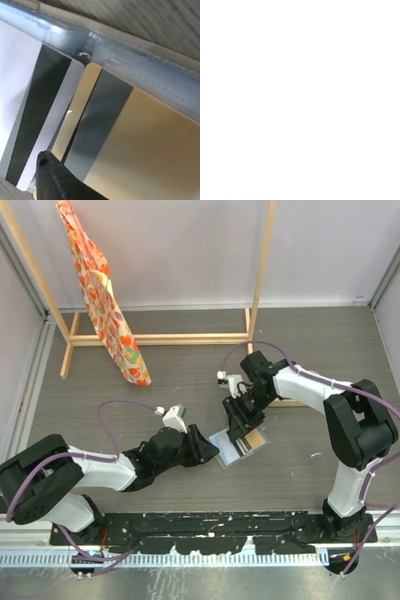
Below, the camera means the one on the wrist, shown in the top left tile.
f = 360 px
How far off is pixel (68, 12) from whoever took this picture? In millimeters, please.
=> Approximately 136 millimeters.
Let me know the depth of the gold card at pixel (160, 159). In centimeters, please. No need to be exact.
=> I'd estimate 13 centimeters.
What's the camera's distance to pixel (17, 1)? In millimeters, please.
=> It's 134 millimeters away.
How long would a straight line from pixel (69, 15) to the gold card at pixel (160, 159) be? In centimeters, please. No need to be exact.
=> Somewhere around 6 centimeters.
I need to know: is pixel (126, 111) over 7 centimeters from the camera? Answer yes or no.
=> Yes.
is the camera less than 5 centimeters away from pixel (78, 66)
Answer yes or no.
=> No.
